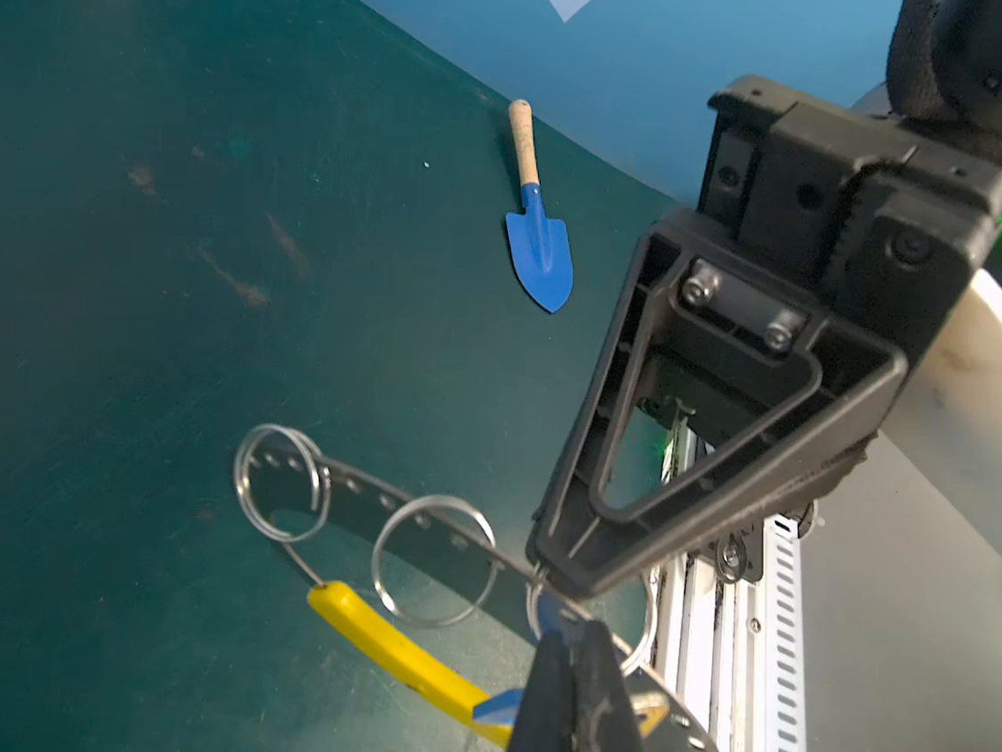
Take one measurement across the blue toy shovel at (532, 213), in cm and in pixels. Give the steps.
Physical span ≈ 20.8 cm
Edges: (511, 104), (552, 311)
Span in pixels = sqrt((552 - 511)^2 + (311 - 104)^2) = 211 px
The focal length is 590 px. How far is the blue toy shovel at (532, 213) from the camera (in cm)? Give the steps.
Distance = focal length * physical span / span in pixels = 590 * 20.8 / 211 = 58.2 cm
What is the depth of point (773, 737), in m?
0.434
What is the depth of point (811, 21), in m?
0.561
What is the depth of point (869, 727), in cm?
48.1
